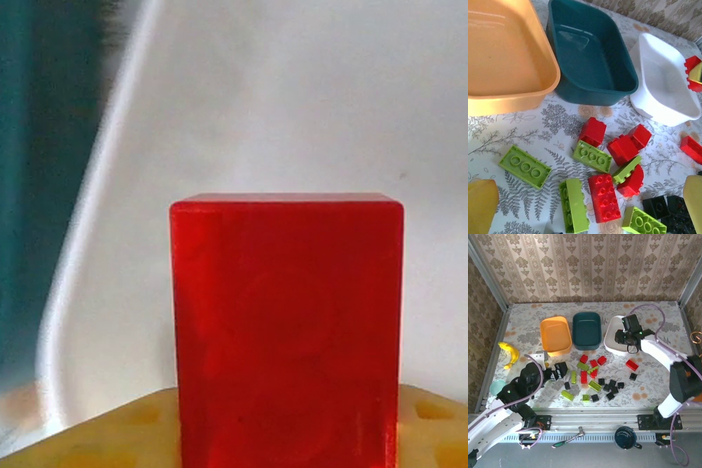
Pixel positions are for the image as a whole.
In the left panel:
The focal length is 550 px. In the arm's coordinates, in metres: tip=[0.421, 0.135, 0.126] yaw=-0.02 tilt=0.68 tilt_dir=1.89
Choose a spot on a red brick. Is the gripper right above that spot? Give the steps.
Red brick: at (287, 364)
Spot straight below the gripper: (286, 416)
Offset right in the image ≈ 0.007 m
Offset up in the image ≈ 0.011 m
Image right, in the arm's axes = (cos(yaw), sin(yaw)) = (cos(-0.02), sin(-0.02)) = (1.000, -0.020)
Image up, in the arm's axes = (-sin(yaw), cos(yaw)) = (0.020, 1.000)
Move = offset right × image right + offset up × image up = 0.007 × (1.000, -0.020) + 0.011 × (0.020, 1.000) = (0.007, 0.011) m
Goal = tip + move = (0.421, 0.135) + (0.007, 0.011) = (0.428, 0.146) m
Distance to move = √(0.007² + 0.011²) = 0.013 m
Lined up (within 0.02 m)? 0.013 < 0.02, so yes
